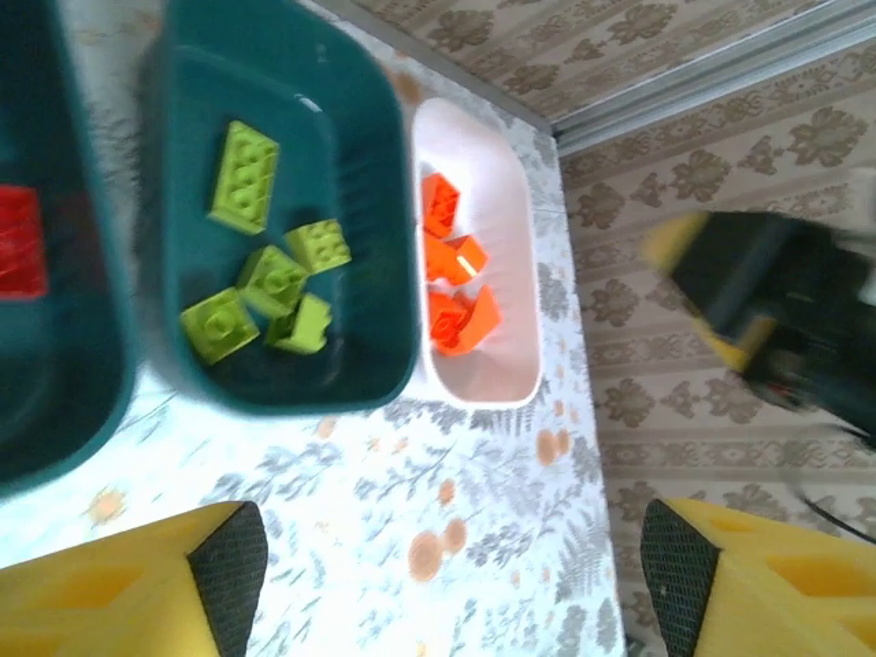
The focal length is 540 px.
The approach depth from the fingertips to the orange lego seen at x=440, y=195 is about 40 cm.
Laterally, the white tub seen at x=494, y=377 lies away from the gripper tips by 4 cm right.
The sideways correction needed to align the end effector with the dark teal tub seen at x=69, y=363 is 18 cm left.
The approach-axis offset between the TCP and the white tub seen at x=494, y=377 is 35 cm.
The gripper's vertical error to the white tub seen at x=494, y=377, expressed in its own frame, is 18 cm down.
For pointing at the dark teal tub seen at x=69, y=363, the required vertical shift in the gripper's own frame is down.
